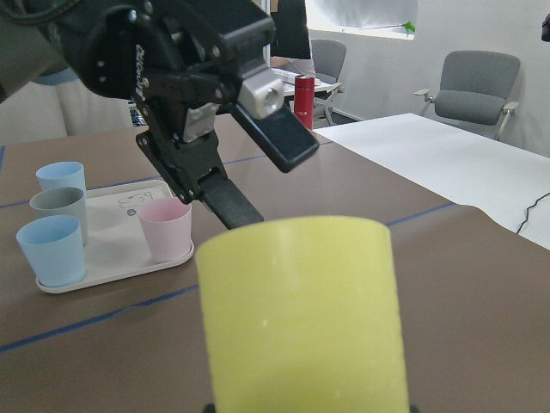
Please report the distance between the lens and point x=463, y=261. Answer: Point x=463, y=261 sits about 612 millimeters away.
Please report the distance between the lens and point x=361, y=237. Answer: Point x=361, y=237 sits about 120 millimeters away.
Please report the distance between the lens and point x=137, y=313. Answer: Point x=137, y=313 sits about 515 millimeters away.
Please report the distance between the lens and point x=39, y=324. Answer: Point x=39, y=324 sits about 496 millimeters away.
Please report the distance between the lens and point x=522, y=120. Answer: Point x=522, y=120 sits about 2464 millimeters away.
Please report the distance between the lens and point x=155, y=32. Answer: Point x=155, y=32 sits about 235 millimeters away.
